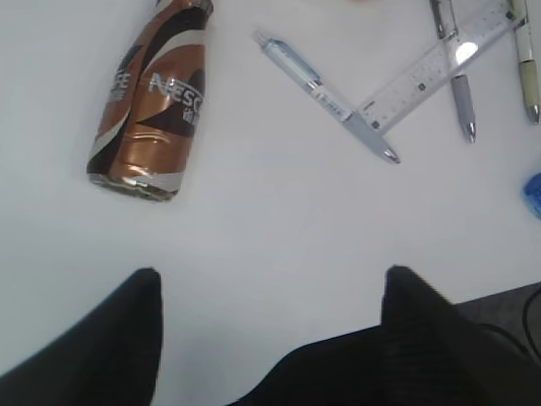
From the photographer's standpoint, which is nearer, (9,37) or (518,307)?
(9,37)

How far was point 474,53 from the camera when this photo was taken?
0.408 metres

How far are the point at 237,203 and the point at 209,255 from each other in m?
0.042

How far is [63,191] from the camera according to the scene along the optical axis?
12.99 inches

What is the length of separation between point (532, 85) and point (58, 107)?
0.377 metres

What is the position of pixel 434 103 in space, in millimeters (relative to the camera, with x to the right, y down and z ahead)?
(135, -82, 410)

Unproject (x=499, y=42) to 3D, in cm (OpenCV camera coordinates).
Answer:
(19.8, -13.9, 43.0)

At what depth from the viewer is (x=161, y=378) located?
344 millimetres

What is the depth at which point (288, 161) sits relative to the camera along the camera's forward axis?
374 millimetres

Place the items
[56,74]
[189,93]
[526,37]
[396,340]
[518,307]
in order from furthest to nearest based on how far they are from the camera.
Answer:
[518,307], [526,37], [56,74], [189,93], [396,340]

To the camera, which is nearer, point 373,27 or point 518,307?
point 373,27

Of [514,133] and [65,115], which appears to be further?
[514,133]

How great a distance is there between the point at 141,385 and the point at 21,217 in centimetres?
25.6

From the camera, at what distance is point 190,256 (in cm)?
35.1

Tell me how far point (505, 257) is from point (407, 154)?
4.77 inches

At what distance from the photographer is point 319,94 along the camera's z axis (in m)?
0.374

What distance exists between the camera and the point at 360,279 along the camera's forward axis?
1.267ft

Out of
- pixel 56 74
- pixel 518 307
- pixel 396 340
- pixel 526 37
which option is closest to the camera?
pixel 396 340

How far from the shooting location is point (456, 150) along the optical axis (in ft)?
1.357

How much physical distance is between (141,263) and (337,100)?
0.185m

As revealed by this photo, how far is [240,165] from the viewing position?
36.4 cm

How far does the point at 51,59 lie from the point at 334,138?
0.685 ft

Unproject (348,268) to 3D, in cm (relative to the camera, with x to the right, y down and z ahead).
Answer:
(5.9, 4.9, 38.4)
